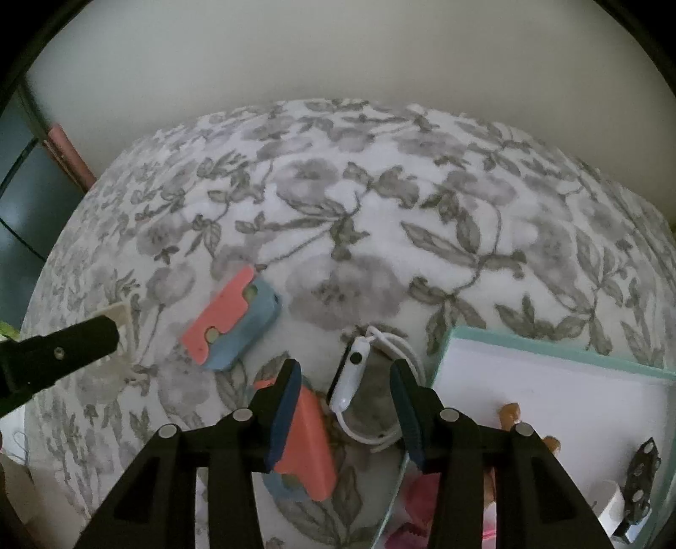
* **point-to-point distance the surface at column 231, row 113–the surface at column 373, row 418:** 499 millimetres
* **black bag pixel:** no black bag in view
* **the coral-and-blue block seen at column 230, row 319 z distance from camera:** 151 millimetres
* **distance camera to the surface at column 261, row 194:** 220 millimetres
